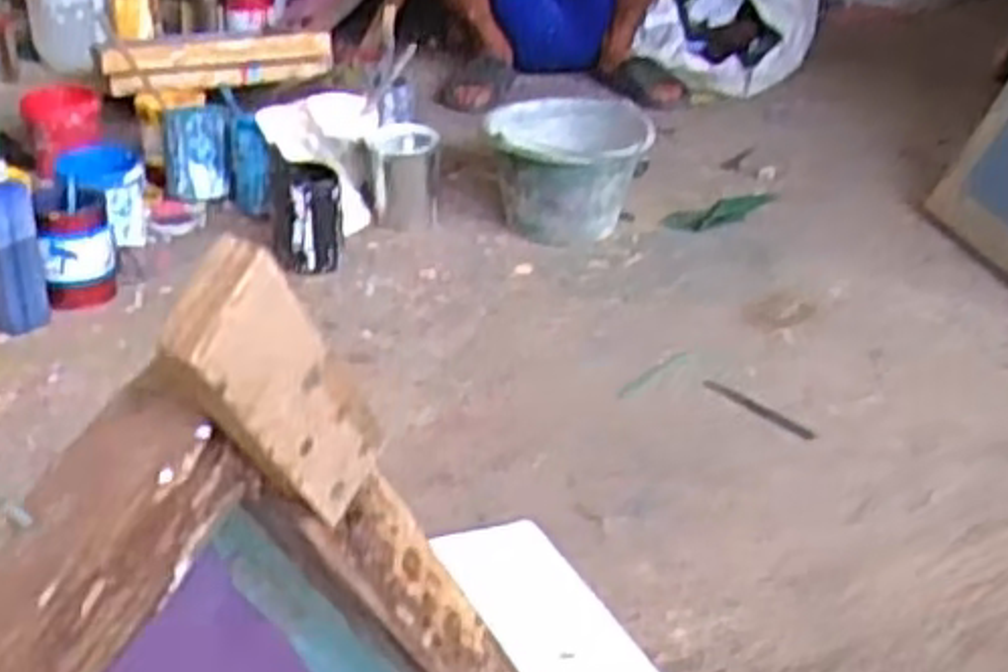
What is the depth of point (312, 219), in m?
1.57
